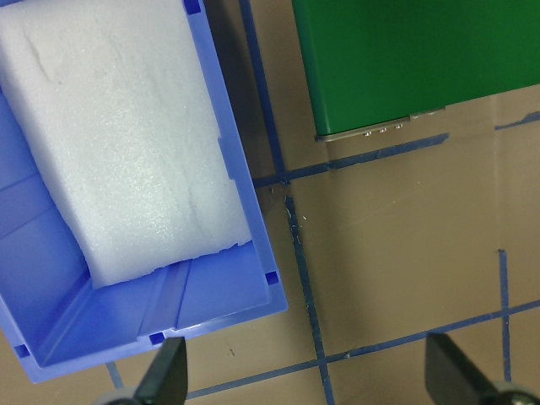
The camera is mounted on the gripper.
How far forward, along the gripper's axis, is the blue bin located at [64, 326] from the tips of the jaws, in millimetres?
160mm
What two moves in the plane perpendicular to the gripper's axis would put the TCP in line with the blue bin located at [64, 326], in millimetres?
left 186mm; down 63mm
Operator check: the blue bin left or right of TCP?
left
